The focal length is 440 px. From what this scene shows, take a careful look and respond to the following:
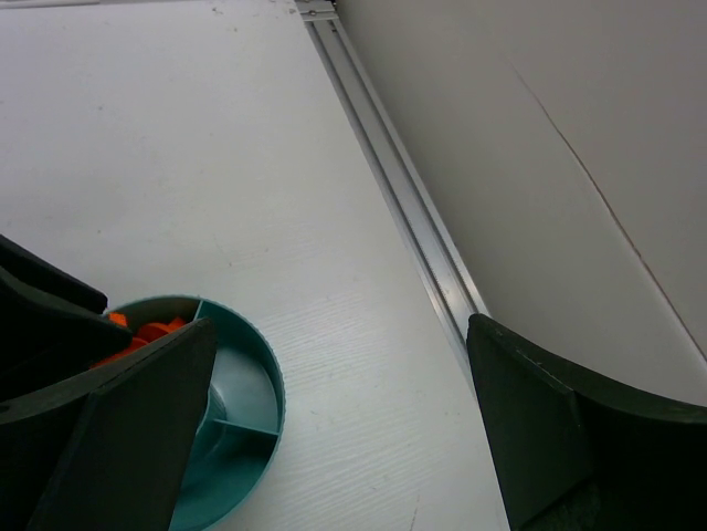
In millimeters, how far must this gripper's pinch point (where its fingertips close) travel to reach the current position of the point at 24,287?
135

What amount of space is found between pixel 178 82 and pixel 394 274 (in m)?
0.331

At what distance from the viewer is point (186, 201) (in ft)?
1.415

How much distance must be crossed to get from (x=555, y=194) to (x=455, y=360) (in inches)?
6.81

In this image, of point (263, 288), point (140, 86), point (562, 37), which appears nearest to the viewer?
point (562, 37)

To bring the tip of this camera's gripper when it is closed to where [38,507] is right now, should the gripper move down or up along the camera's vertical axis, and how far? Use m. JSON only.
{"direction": "down", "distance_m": 0.018}

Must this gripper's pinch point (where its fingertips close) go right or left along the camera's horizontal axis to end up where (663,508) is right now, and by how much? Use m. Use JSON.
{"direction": "right", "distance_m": 0.047}

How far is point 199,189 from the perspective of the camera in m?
0.440

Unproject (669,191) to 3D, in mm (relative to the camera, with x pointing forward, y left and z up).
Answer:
(282, -205, 50)

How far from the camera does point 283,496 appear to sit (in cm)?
33.7

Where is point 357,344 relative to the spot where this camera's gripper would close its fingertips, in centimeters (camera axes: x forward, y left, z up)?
(25.3, -0.7, -5.0)

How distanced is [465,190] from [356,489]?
0.315 metres

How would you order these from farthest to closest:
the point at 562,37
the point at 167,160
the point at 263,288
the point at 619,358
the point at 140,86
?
the point at 140,86
the point at 167,160
the point at 263,288
the point at 619,358
the point at 562,37

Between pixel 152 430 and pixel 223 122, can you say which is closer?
pixel 152 430

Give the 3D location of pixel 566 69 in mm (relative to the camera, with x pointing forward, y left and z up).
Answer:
(331, -161, 153)

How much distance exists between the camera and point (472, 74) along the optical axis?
42.9cm

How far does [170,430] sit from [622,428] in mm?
101

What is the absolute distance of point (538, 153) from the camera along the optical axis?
1.231ft

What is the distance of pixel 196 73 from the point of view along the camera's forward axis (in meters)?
0.506

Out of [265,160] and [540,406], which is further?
[265,160]

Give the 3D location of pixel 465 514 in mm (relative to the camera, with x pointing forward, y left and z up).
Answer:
(356, -90, -202)

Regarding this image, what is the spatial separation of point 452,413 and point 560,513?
0.322 meters

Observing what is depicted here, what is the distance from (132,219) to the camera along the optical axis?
412 millimetres

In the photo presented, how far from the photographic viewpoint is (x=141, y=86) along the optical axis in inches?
18.97

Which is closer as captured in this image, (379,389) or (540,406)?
(540,406)

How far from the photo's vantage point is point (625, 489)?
0.063 m

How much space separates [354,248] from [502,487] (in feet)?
1.113
